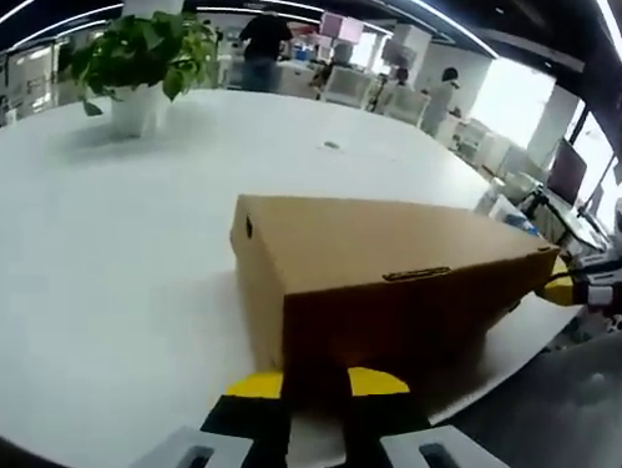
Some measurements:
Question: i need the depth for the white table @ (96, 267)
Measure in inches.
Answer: I'd estimate 9 in.

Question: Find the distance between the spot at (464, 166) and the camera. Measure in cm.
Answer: Its depth is about 91 cm.

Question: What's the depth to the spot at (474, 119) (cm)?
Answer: I'd say 404 cm.

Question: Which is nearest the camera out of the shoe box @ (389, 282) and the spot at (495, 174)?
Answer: Should be the shoe box @ (389, 282).

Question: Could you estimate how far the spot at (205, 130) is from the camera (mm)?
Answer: It's 558 mm away.

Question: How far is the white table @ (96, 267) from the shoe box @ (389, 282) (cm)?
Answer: roughly 30 cm

